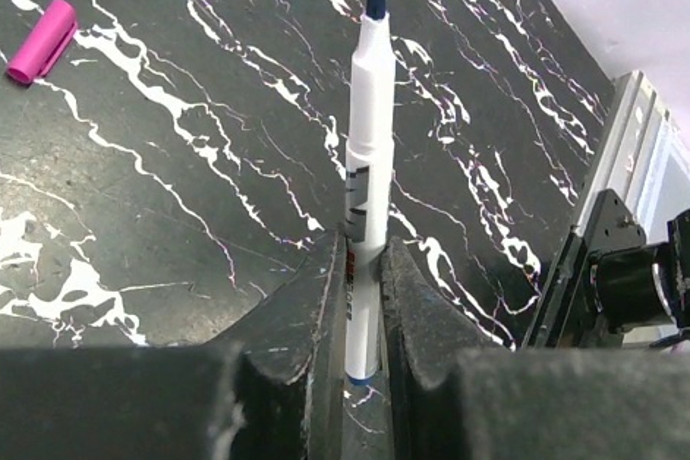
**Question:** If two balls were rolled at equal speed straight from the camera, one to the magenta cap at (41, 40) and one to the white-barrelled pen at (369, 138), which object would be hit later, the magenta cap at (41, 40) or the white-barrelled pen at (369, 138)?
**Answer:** the magenta cap

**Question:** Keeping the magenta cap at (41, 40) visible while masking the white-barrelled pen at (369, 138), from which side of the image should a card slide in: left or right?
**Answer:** right

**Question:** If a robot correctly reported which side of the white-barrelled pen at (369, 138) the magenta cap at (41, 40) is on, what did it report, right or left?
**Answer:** left

